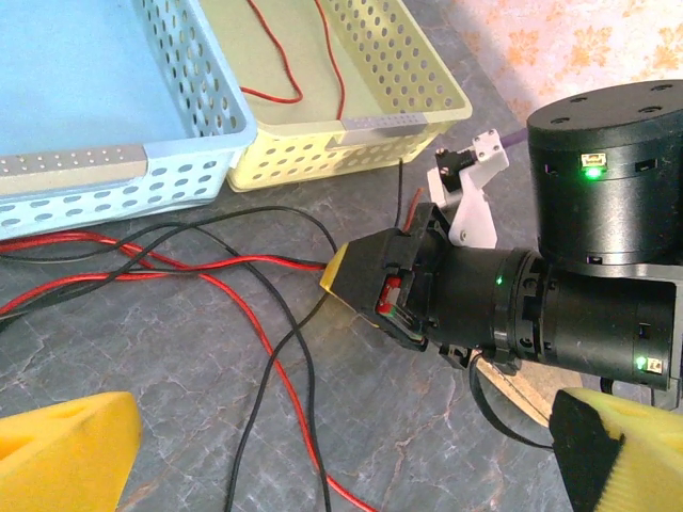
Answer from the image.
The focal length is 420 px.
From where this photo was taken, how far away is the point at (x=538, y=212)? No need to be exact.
17 cm
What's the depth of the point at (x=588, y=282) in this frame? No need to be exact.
18 cm
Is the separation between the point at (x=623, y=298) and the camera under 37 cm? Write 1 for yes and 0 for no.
1
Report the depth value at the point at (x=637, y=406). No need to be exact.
8 cm
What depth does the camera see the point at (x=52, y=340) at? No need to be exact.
23 cm
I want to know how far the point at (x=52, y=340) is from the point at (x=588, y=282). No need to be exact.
27 cm
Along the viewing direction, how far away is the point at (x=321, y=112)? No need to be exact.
39 cm
